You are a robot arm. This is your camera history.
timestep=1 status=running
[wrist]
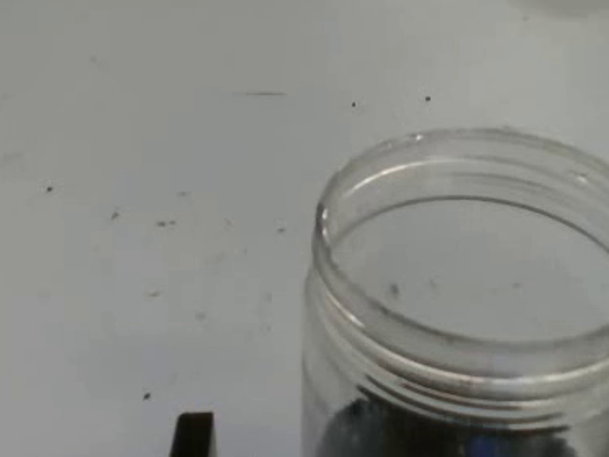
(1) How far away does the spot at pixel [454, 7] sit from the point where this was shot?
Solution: approx. 63.6 cm
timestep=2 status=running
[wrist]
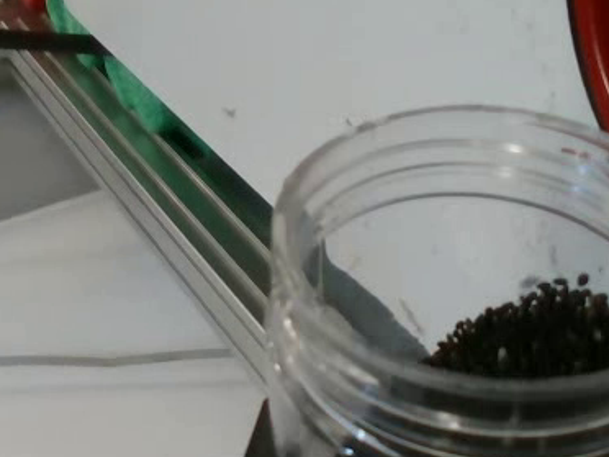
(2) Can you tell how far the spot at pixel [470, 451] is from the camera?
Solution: approx. 13.0 cm
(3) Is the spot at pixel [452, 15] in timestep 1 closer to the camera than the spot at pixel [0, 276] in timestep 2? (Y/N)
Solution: Y
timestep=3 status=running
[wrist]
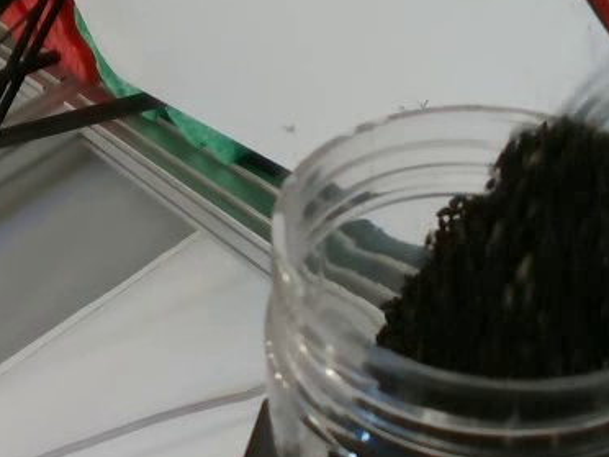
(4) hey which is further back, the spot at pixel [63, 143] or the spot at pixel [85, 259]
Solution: the spot at pixel [63, 143]
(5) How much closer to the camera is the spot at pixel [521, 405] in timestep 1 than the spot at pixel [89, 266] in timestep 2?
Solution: 72.0 cm
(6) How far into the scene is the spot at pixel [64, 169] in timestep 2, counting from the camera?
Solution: approx. 99.7 cm
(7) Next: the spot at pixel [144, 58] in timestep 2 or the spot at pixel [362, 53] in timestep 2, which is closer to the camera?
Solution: the spot at pixel [362, 53] in timestep 2
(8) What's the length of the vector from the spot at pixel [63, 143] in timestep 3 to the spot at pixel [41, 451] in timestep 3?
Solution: approx. 45.8 cm
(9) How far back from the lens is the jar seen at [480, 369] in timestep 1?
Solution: approx. 15.3 cm
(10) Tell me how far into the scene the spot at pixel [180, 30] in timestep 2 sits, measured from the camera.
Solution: approx. 62.1 cm
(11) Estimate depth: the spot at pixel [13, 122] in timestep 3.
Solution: approx. 114.3 cm
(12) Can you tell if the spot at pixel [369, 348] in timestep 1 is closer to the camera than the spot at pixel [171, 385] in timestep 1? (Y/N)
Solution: Y
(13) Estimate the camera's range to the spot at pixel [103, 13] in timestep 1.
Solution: approx. 63.0 cm
